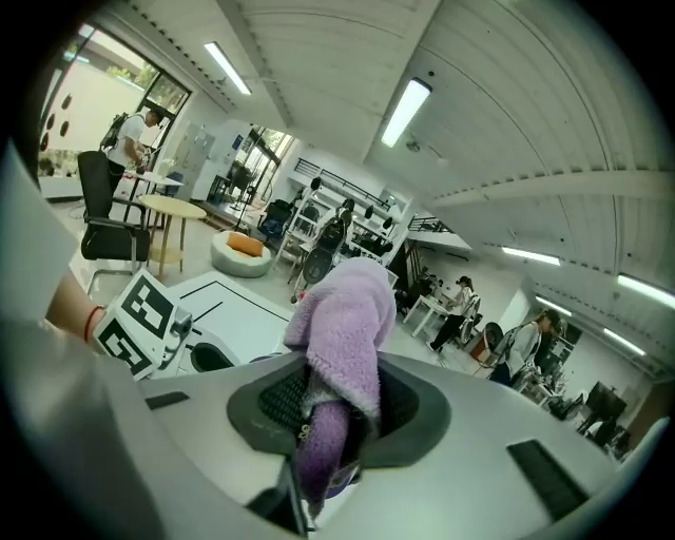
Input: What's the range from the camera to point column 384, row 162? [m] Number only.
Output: 3.05
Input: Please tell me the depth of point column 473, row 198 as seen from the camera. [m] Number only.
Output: 2.17
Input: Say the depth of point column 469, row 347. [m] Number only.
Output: 3.71
